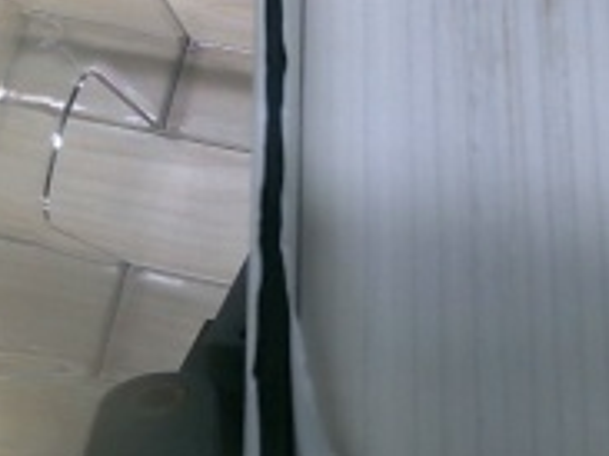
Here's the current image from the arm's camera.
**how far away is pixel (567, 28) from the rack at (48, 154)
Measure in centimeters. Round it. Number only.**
28

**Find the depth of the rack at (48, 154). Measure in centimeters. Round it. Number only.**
31

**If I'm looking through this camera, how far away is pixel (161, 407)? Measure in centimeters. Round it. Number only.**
8

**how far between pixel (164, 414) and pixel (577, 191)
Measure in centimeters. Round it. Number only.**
5

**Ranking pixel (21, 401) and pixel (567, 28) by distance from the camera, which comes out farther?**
pixel (21, 401)

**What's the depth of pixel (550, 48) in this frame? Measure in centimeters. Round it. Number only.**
7

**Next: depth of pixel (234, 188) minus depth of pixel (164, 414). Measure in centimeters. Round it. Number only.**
22

